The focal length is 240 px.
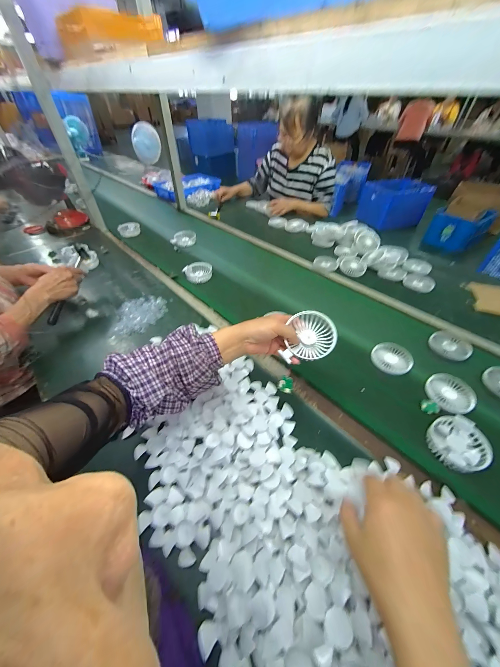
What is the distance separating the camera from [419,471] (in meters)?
0.415

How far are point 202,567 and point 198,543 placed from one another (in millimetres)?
26

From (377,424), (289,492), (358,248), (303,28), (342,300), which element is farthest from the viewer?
(358,248)

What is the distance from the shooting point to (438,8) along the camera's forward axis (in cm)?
18.1

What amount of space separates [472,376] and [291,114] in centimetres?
133.4

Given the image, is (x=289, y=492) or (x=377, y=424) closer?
(x=289, y=492)

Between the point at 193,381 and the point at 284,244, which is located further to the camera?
the point at 284,244

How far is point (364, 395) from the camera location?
53.3 centimetres

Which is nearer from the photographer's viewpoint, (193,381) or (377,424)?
(193,381)

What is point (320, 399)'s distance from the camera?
520 mm

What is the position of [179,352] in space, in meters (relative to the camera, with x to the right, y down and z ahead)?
(-0.109, 0.029, 0.370)

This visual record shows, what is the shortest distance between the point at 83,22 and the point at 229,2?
59.2cm

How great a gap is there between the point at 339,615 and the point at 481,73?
0.551 metres

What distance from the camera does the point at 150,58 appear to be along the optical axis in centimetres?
41.7

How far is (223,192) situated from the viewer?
57.79 inches

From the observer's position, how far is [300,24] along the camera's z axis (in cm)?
24.4

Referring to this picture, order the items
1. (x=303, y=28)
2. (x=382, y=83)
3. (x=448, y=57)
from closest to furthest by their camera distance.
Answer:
(x=448, y=57) → (x=382, y=83) → (x=303, y=28)

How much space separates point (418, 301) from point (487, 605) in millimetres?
670

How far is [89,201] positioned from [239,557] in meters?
1.872

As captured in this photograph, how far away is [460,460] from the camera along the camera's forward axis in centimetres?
42.0

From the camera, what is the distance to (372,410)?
50.7cm

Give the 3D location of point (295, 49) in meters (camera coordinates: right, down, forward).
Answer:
(0.048, -0.301, 0.255)

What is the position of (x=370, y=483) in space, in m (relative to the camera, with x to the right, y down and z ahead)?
(0.135, 0.168, 0.270)
